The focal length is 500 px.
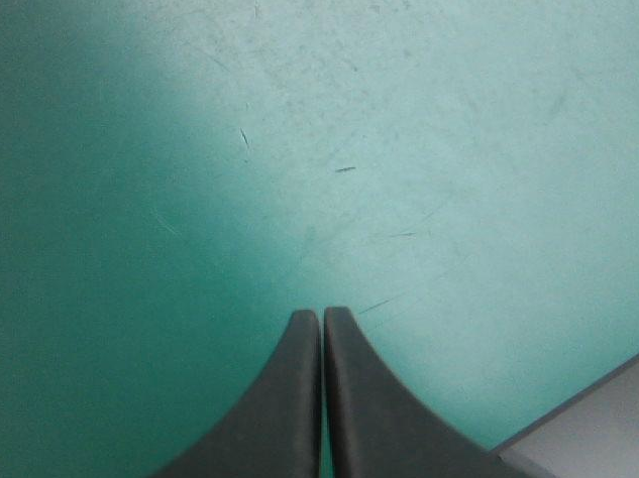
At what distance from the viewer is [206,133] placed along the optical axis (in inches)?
9.29

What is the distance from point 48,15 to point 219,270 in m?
0.168

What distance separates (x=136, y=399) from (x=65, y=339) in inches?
1.70

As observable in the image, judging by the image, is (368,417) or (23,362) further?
(23,362)

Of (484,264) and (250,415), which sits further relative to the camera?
(484,264)

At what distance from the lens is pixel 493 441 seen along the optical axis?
0.199 m

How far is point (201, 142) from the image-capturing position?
0.235m

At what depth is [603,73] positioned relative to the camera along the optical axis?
0.727 ft

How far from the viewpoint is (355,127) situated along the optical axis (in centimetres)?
22.9

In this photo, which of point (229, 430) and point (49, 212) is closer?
point (229, 430)

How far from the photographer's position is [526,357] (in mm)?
203

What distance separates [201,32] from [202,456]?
0.748ft

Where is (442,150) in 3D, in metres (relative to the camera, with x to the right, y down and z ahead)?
(0.055, -0.040, 0.222)

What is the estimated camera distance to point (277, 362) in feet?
0.301

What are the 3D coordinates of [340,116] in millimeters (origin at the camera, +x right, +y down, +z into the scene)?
(10, -57, 230)

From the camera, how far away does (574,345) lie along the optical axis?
20.2 centimetres

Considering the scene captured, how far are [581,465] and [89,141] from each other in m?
0.253

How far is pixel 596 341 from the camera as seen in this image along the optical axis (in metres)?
0.202

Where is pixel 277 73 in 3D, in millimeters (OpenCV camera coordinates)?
(-20, -80, 238)

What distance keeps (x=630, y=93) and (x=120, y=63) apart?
0.239m

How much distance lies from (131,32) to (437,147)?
0.538ft
